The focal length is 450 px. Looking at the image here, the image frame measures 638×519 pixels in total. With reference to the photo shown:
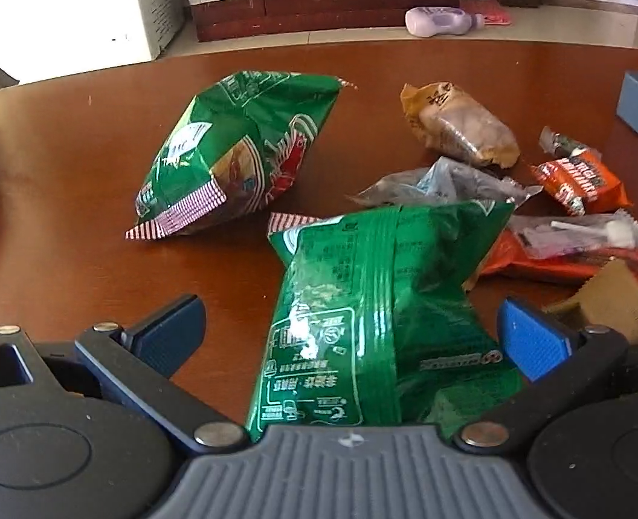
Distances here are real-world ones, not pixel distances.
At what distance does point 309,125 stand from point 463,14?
1.68 metres

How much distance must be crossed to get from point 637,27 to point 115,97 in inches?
96.87

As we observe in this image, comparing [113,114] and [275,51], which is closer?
[113,114]

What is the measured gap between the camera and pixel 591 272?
199 mm

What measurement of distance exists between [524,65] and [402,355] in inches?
15.80

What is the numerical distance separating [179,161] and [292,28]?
1789mm

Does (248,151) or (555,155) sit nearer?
(248,151)

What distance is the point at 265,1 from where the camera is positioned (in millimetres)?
1639

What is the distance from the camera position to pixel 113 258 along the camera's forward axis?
0.26 m

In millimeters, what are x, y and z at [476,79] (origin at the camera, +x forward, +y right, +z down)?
(377, 146, -165)

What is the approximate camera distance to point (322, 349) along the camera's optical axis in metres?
0.14

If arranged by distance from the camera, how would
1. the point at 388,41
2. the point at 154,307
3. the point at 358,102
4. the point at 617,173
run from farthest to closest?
the point at 388,41
the point at 358,102
the point at 617,173
the point at 154,307

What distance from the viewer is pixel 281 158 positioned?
237 mm

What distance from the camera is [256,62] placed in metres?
0.44

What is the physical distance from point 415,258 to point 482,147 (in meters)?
0.15

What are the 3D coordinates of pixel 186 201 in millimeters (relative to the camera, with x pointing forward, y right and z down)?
(209, -64, -27)

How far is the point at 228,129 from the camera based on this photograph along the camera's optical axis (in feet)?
0.68

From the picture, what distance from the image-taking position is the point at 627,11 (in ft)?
6.12

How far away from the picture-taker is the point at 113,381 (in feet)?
0.26

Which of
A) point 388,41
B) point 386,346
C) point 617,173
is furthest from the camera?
point 388,41

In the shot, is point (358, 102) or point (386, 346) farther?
point (358, 102)

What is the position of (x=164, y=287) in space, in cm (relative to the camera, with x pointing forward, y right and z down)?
(24.4, -8.7, 1.8)

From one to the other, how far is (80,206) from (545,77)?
43.0cm
